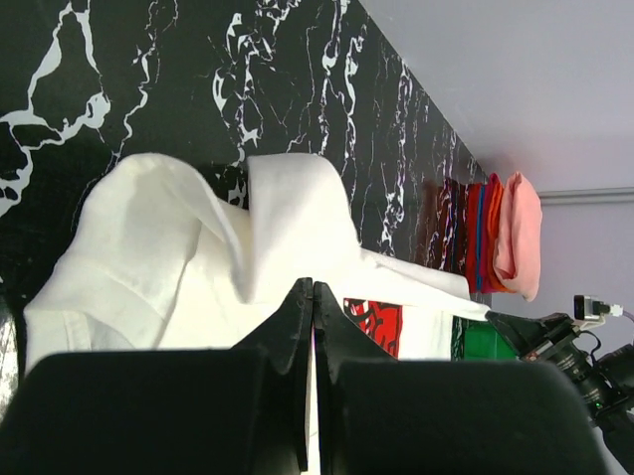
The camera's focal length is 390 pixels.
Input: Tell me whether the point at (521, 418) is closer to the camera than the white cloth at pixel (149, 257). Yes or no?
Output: Yes.
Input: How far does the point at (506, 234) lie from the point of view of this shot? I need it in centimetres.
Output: 71.8 centimetres.
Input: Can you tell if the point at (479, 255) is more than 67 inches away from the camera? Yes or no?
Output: No.
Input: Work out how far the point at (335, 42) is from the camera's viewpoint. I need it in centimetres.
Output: 38.9 centimetres.
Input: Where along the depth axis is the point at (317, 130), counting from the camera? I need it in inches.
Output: 14.4 inches.
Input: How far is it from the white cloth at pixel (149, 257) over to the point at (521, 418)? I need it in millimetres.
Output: 224 millimetres.
